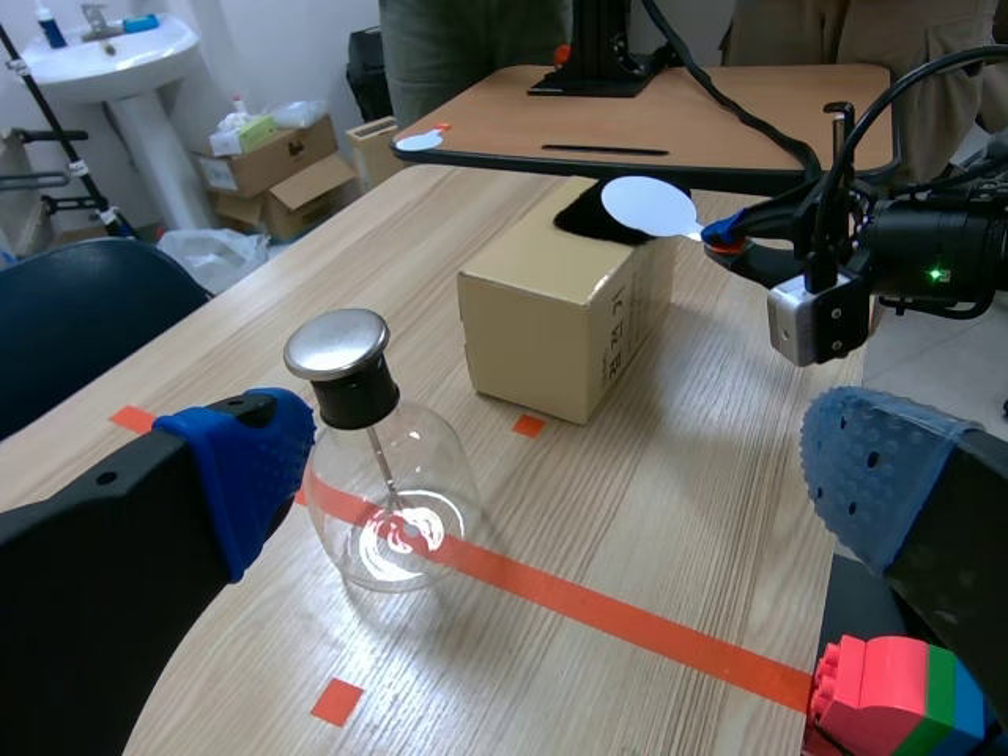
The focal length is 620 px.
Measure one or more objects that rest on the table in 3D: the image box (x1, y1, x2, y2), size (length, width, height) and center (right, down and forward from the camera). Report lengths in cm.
1. clear glass bottle: [285, 309, 479, 592], [7.8, 6.2, 15.3], [-6.4, 4.9, 32.5] cm

